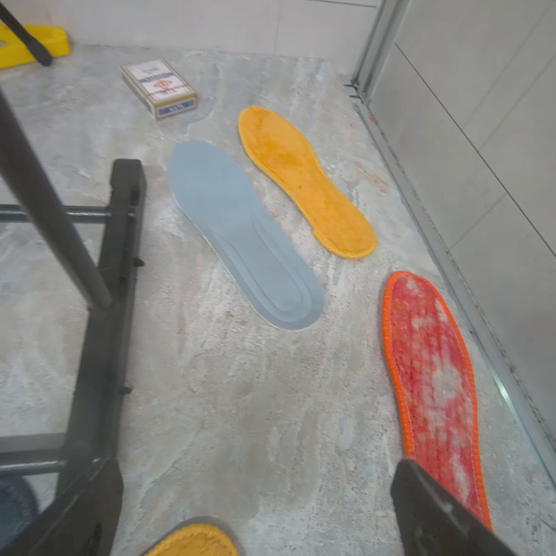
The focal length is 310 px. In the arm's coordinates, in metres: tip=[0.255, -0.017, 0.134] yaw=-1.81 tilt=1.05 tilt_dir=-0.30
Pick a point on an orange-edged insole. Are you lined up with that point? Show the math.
Orange-edged insole: at (425, 350)
Spot straight below the gripper: (230, 496)
Offset right in the image ≈ 0.166 m
Offset up in the image ≈ 0.105 m
Image right, in the arm's axes = (cos(yaw), sin(yaw)) = (cos(-1.81), sin(-1.81)) = (-0.237, -0.972)
Image up, in the arm's axes = (-sin(yaw), cos(yaw)) = (0.972, -0.237)
Move = offset right × image right + offset up × image up = 0.166 × (-0.237, -0.972) + 0.105 × (0.972, -0.237) = (0.063, -0.186) m
New position = tip + move = (0.255, -0.017) + (0.063, -0.186) = (0.318, -0.203) m
Distance to move = √(0.063² + (-0.186)²) = 0.196 m
Lined up (within 0.02 m)? 0.196 ≥ 0.02, so no
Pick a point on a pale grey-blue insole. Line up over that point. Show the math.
Pale grey-blue insole: at (211, 186)
Spot straight below the gripper: (230, 496)
Offset right in the image ≈ -0.034 m
Offset up in the image ≈ 0.266 m
Image right, in the arm's axes = (cos(yaw), sin(yaw)) = (cos(-1.81), sin(-1.81)) = (-0.237, -0.972)
Image up, in the arm's axes = (-sin(yaw), cos(yaw)) = (0.972, -0.237)
Move = offset right × image right + offset up × image up = -0.034 × (-0.237, -0.972) + 0.266 × (0.972, -0.237) = (0.267, -0.030) m
New position = tip + move = (0.255, -0.017) + (0.267, -0.030) = (0.522, -0.047) m
Distance to move = √(0.267² + (-0.030)²) = 0.269 m
Already lined up (within 0.02 m)? 0.269 ≥ 0.02, so no
